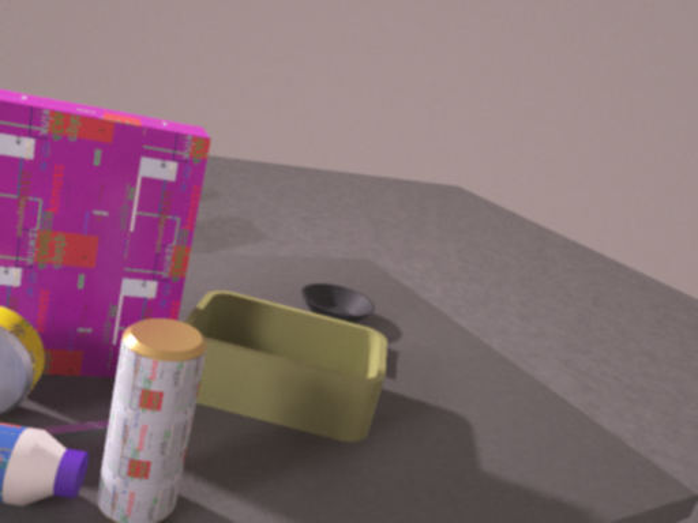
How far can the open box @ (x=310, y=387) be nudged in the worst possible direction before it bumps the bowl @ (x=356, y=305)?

4 in

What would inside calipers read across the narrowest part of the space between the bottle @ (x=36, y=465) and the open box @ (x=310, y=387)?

6 in

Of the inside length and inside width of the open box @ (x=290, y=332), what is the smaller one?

4 in

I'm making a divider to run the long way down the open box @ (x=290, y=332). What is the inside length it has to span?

7 in

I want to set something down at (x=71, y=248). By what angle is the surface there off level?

90°

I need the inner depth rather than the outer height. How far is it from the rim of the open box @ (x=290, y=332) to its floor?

2 in

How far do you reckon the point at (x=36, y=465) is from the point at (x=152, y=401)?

4 in

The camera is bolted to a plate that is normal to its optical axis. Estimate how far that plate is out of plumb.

18°

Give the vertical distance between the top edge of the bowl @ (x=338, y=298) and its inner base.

1 in

